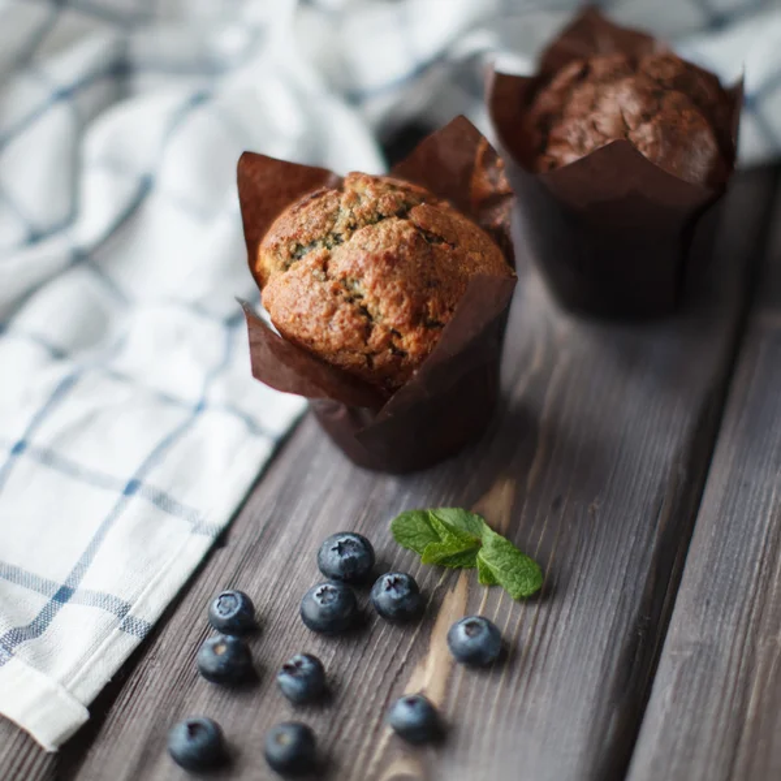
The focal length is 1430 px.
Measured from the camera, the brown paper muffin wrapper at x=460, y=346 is 38.3 centimetres away.
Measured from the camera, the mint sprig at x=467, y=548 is 39.7 centimetres away.
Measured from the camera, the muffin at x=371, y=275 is 38.6 centimetres away.
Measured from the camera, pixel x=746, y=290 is 46.9 centimetres away.
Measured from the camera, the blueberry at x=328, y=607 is 37.9 centimetres away.
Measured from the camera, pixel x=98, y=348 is 48.4 centimetres away.
